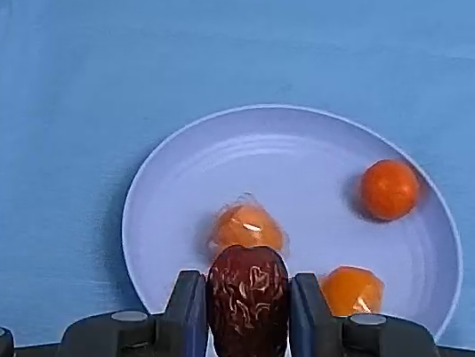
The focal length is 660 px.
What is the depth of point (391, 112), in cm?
50.4
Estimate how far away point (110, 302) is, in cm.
35.8
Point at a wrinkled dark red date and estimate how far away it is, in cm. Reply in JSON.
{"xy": [248, 281], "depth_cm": 13.7}
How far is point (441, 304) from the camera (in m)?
0.368
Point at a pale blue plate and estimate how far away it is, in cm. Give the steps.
Pixel: (297, 161)
Opposite edges: (125, 200), (456, 229)
Span in pixels = sqrt((456 - 125)**2 + (229 - 200)**2) = 332 px
Actual span ~ 20.5 cm
Depth = focal length * actual span / span in pixels = 660 * 20.5 / 332 = 40.8 cm
